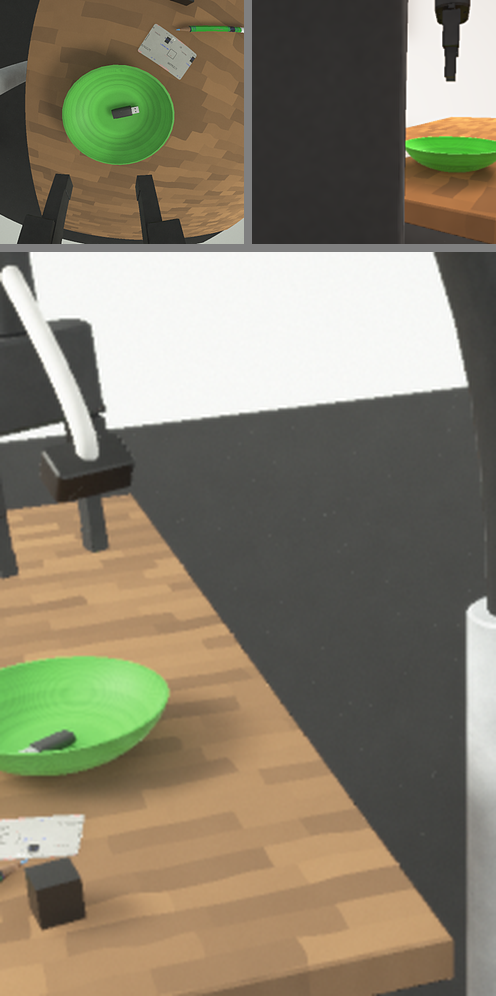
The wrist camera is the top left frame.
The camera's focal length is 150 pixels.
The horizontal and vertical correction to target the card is 9.4 centimetres to the right and 10.1 centimetres up.
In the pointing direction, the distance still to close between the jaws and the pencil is 13.8 centimetres.
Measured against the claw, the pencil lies right.
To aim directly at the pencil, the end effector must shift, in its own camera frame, up.
